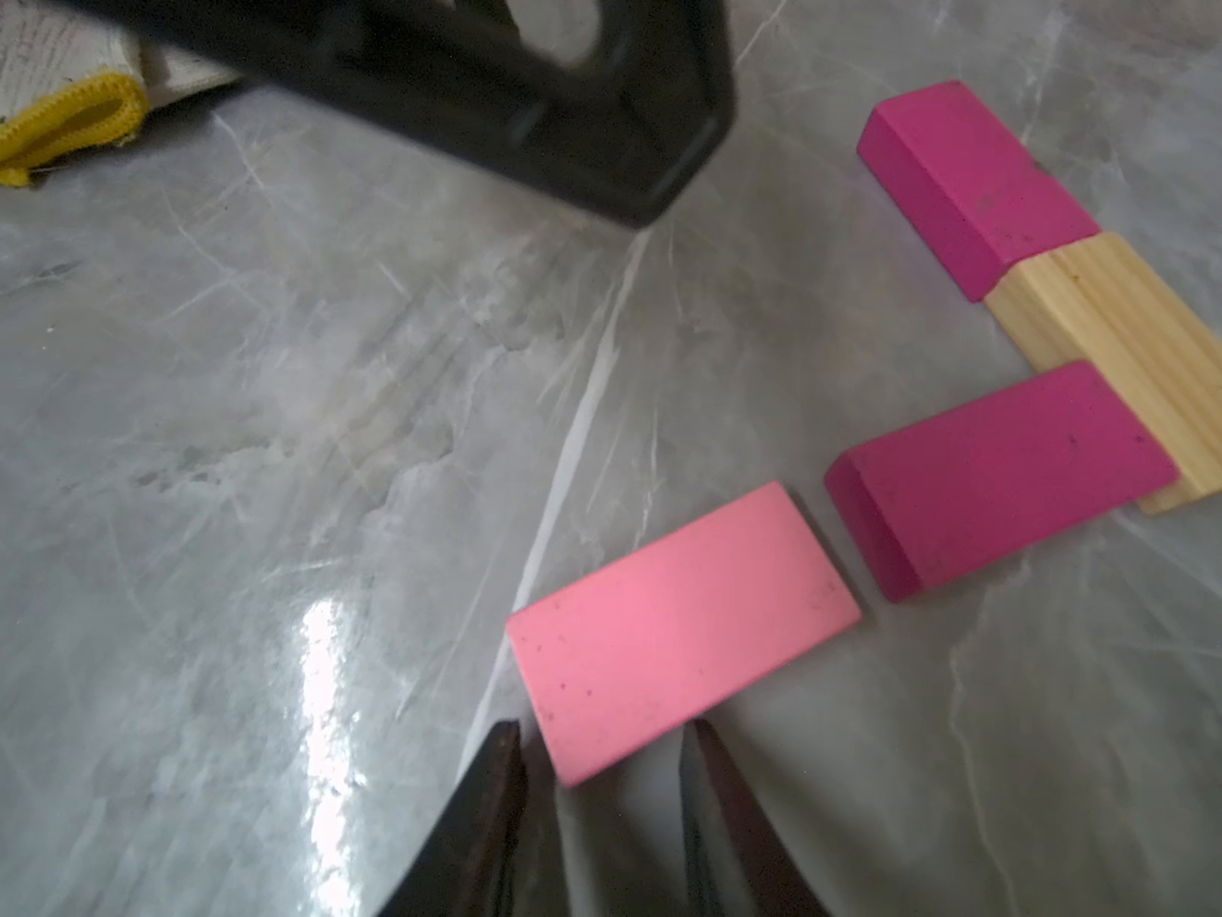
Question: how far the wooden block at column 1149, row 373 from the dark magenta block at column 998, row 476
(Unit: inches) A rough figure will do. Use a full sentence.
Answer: distance from the wooden block at column 1149, row 373 to the dark magenta block at column 998, row 476 is roughly 2 inches

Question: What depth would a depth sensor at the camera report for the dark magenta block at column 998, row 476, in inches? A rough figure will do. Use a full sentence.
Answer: Seen from the camera, the dark magenta block at column 998, row 476 lies at a depth of 4 inches.

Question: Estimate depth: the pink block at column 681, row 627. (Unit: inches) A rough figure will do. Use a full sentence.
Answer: The pink block at column 681, row 627 lies at roughly 4 inches from the camera.

